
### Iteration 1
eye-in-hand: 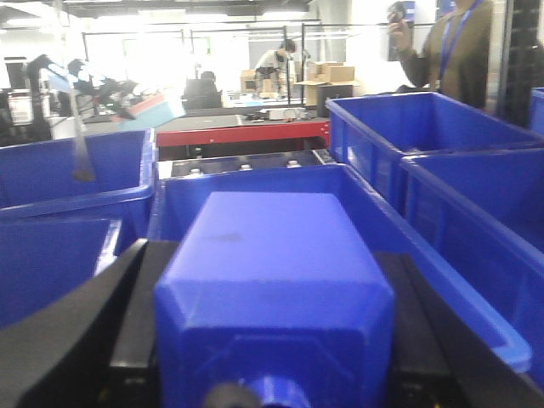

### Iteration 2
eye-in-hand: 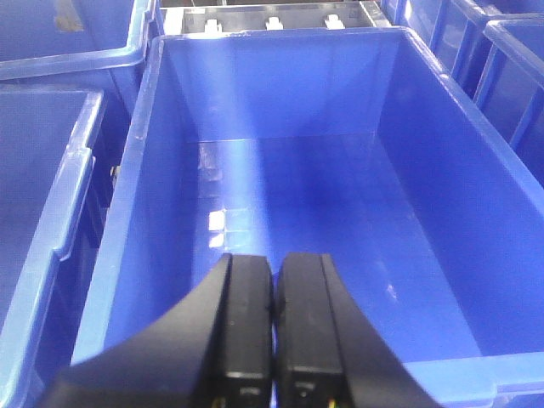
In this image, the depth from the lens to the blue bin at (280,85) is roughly 59 cm.
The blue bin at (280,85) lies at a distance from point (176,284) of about 31 cm.
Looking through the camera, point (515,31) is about 55 cm away.
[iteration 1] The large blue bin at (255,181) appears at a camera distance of 77 cm.
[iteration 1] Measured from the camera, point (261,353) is 7 cm away.
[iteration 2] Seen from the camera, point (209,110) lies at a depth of 61 cm.
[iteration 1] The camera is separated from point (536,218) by 81 cm.
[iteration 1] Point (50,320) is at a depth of 8 cm.
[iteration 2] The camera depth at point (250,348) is 8 cm.
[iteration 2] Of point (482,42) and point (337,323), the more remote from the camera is point (482,42).
